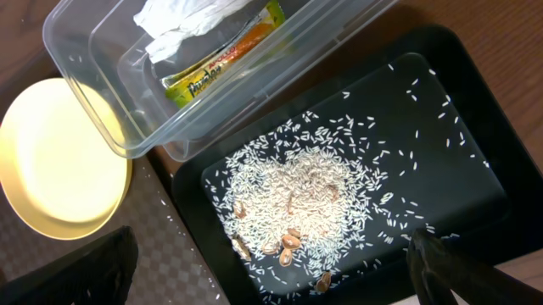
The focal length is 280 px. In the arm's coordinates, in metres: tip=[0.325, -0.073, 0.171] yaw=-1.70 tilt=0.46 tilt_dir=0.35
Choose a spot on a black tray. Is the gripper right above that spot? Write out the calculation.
Black tray: pixel (496, 227)
Where the gripper would land: (310, 183)
Offset right in the image ≈ 0.157 m
Offset up in the image ≈ -0.032 m
Image right, in the arm's axes = (cos(yaw), sin(yaw)) = (cos(-1.70), sin(-1.70)) = (-0.129, -0.992)
Image up, in the arm's axes = (-sin(yaw), cos(yaw)) = (0.992, -0.129)
Move = offset right × image right + offset up × image up = 0.157 × (-0.129, -0.992) + (-0.032) × (0.992, -0.129) = (-0.052, -0.152) m
New position = tip + move = (0.325, -0.073) + (-0.052, -0.152) = (0.273, -0.225) m
Distance to move = √((-0.052)² + (-0.152)²) = 0.161 m
Lined up (within 0.02 m)? 0.161 ≥ 0.02, so no
